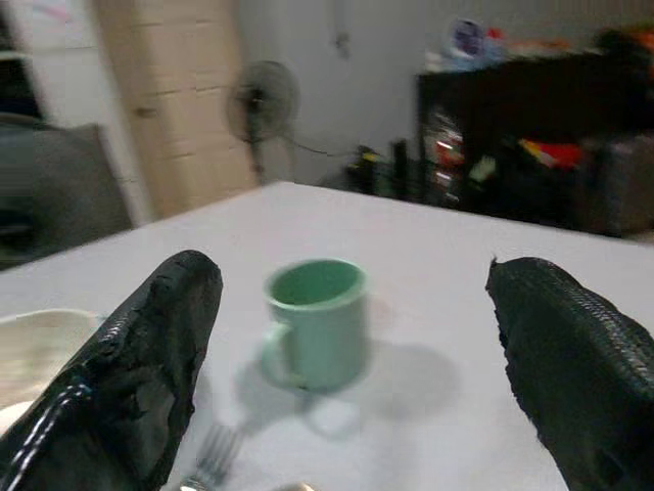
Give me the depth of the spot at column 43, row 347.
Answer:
Depth: 29.8 centimetres.
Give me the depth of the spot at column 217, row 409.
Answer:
Depth: 30.4 centimetres.
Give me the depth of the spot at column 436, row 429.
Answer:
Depth: 26.2 centimetres.
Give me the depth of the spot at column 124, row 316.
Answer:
Depth: 6.7 centimetres.
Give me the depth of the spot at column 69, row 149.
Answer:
Depth: 84.6 centimetres.
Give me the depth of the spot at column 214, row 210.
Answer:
Depth: 78.4 centimetres.
